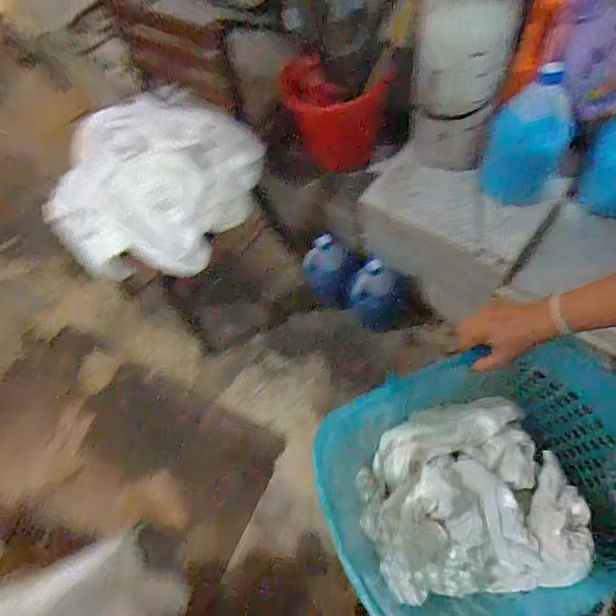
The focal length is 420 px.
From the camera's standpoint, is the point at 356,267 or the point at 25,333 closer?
the point at 356,267

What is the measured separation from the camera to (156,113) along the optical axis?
3.315 feet

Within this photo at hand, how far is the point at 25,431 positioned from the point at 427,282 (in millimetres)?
1390

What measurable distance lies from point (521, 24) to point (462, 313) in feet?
2.225

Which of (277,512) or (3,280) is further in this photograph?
(3,280)

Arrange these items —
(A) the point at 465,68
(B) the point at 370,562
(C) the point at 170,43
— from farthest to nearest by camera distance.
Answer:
(C) the point at 170,43 → (A) the point at 465,68 → (B) the point at 370,562

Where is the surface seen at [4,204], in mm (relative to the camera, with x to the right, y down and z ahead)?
(-1410, -480, 1937)

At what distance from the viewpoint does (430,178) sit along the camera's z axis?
1.062 meters

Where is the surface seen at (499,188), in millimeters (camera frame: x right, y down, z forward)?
(477, -297, 1035)

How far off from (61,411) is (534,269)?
1.541 m

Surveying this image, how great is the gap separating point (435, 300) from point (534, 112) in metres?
0.508

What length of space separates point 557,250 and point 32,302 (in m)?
2.101

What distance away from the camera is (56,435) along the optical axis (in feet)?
4.614

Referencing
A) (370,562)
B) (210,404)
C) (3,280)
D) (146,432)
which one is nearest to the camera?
(370,562)

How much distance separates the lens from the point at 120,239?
1.041 metres

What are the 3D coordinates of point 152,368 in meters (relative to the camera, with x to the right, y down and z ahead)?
(-0.531, 0.206, 1.417)

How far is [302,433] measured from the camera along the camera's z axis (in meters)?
1.259

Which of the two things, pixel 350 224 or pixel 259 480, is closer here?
pixel 350 224

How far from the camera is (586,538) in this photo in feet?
1.825

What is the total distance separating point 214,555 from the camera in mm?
1125

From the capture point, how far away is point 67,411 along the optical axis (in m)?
1.433

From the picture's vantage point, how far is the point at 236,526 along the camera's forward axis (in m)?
1.186

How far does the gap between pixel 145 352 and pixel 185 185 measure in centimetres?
63.5
